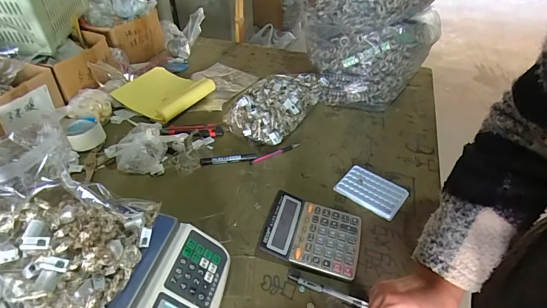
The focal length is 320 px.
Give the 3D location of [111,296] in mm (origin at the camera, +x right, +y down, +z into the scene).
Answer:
(-199, 174, 394)

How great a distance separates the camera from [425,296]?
32.4 cm

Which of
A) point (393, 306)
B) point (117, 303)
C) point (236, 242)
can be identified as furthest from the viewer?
point (236, 242)

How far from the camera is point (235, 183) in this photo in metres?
0.69

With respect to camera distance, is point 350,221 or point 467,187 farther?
point 350,221

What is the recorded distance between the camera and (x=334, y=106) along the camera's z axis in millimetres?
908

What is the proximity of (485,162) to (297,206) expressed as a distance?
32.5 cm

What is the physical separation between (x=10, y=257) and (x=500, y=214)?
0.55 meters

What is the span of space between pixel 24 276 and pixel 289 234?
1.221 ft

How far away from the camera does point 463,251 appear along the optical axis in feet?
1.13

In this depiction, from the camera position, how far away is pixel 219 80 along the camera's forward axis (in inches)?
39.76

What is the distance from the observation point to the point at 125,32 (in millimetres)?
976

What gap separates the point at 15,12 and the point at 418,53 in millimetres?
980

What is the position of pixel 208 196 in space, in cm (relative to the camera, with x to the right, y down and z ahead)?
(-13.3, 8.8, 66.5)

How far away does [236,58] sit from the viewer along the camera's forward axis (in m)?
1.15

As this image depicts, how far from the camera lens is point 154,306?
0.42 metres

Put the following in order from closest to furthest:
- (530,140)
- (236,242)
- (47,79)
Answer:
(530,140)
(236,242)
(47,79)

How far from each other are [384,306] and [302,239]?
250 millimetres

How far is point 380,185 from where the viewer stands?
0.68m

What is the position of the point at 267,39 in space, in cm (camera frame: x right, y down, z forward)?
(-4.7, -92.1, 260.3)

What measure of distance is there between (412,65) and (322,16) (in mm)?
276

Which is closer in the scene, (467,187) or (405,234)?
(467,187)

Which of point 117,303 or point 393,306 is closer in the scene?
point 393,306
